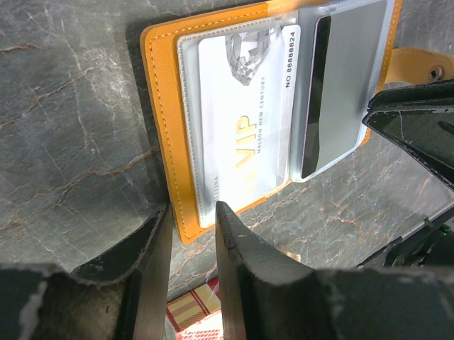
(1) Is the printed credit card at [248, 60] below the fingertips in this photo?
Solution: No.
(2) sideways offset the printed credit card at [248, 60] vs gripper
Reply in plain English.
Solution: Approximately 2.4 cm to the right.
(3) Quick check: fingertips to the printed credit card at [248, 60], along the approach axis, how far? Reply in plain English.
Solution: That'd be 3.5 cm.
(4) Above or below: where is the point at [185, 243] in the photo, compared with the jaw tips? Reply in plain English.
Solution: The point at [185, 243] appears below the jaw tips in the photo.
